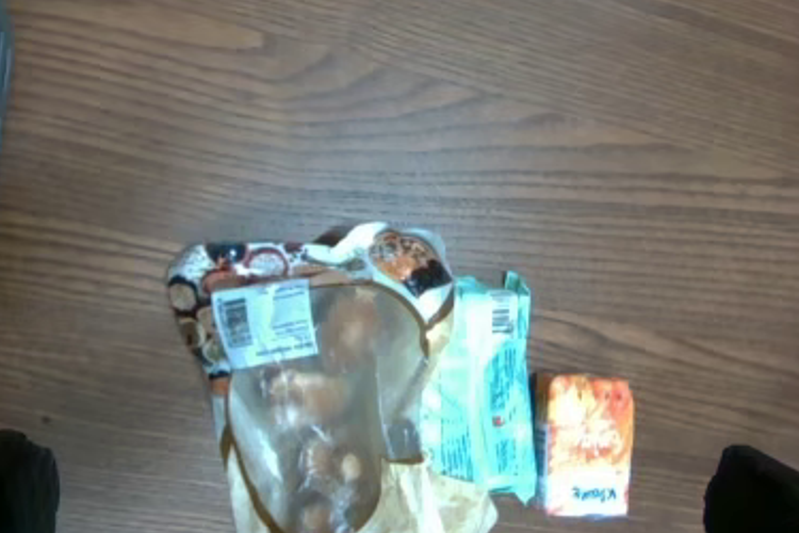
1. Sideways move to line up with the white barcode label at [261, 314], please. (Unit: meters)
left by 0.057
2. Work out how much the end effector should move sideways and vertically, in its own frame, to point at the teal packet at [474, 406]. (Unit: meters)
right by 0.052, down by 0.178
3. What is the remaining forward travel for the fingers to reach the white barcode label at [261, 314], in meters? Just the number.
0.217
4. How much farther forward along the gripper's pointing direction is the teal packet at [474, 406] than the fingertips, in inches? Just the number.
8.8
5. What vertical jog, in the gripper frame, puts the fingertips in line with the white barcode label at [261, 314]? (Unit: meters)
down by 0.115
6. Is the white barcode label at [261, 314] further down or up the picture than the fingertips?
up
